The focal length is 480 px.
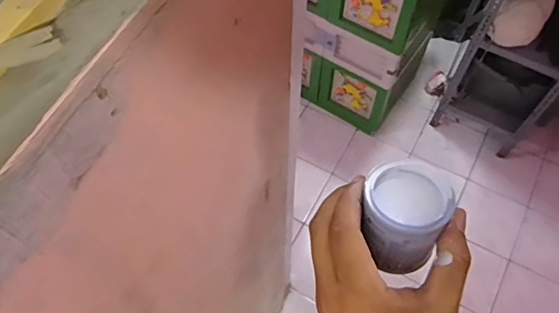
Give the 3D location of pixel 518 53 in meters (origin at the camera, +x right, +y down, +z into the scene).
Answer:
(1.024, -0.442, 2.050)

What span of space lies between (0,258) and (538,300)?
2643 mm

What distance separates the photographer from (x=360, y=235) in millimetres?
295

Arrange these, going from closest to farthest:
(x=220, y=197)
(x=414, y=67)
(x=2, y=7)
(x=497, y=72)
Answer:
(x=2, y=7)
(x=220, y=197)
(x=497, y=72)
(x=414, y=67)

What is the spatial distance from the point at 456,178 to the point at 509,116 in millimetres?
415

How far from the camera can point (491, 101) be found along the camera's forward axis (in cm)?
240.9

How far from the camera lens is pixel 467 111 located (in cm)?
254.2

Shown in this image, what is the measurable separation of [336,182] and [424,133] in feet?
1.921

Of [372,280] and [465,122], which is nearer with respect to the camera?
[372,280]

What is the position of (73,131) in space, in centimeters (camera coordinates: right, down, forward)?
(-11.5, -1.4, 26.7)

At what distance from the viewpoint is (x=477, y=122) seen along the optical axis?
8.618 ft

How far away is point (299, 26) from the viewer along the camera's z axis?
2.237 metres

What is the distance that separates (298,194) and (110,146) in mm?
2202

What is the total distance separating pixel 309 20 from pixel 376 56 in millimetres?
345

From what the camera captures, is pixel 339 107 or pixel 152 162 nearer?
pixel 152 162

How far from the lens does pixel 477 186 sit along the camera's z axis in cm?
257.8

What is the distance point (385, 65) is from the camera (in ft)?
7.244

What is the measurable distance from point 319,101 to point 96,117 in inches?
95.98

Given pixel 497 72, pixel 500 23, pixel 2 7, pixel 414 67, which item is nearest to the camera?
pixel 2 7

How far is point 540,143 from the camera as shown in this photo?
102.33 inches

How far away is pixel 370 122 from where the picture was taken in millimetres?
2622

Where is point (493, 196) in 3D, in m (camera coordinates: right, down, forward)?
(1.139, 0.215, 2.547)
